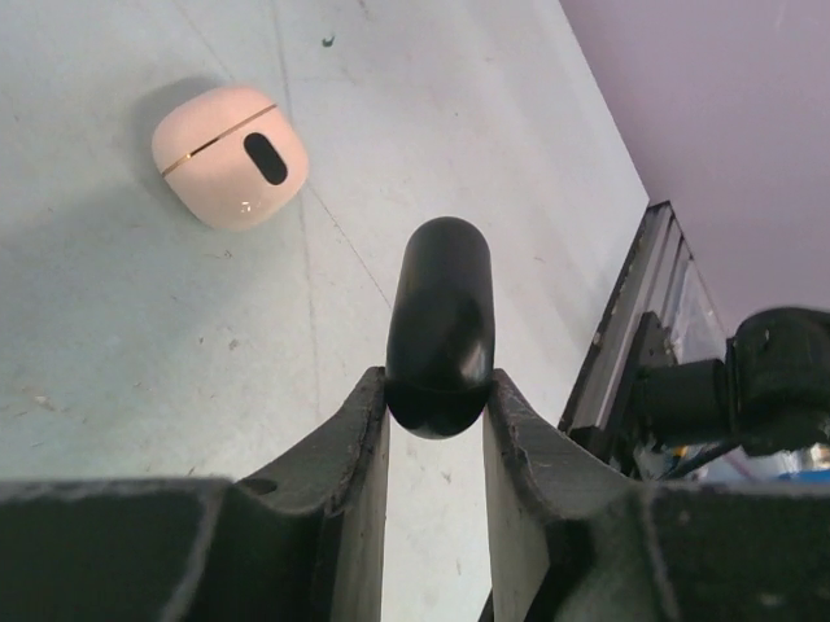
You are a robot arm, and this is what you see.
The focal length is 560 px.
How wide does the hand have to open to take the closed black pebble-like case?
roughly 2.5 cm

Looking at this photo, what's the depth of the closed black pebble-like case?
About 12.5 cm.

